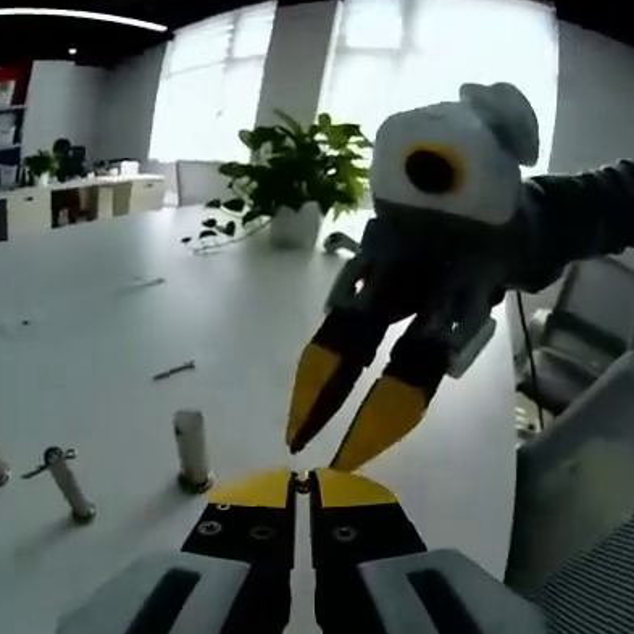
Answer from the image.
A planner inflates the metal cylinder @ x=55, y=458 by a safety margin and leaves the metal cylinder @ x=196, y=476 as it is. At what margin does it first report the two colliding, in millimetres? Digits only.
68
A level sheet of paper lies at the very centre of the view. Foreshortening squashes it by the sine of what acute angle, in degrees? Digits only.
25
